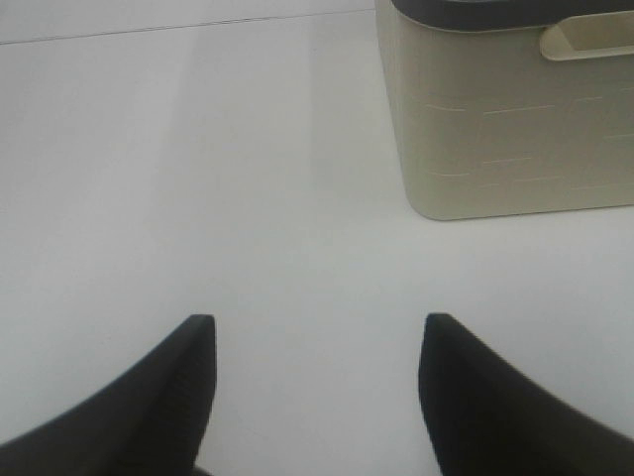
1. Identify whichever of the spot at 305,280 and the spot at 521,104 lies farther from the camera.
1: the spot at 521,104 2: the spot at 305,280
2: the spot at 305,280
2. Identify whichever of the spot at 424,377 and the spot at 434,163 lies farther from the camera.
1: the spot at 434,163 2: the spot at 424,377
1: the spot at 434,163
3. Identify whichever of the spot at 566,241 and the spot at 604,411 lies farther from the camera.
1: the spot at 604,411 2: the spot at 566,241
2: the spot at 566,241
4. what is distance between the spot at 604,411 and the spot at 566,241
1: 6.8 centimeters 2: 12.7 centimeters
2: 12.7 centimeters
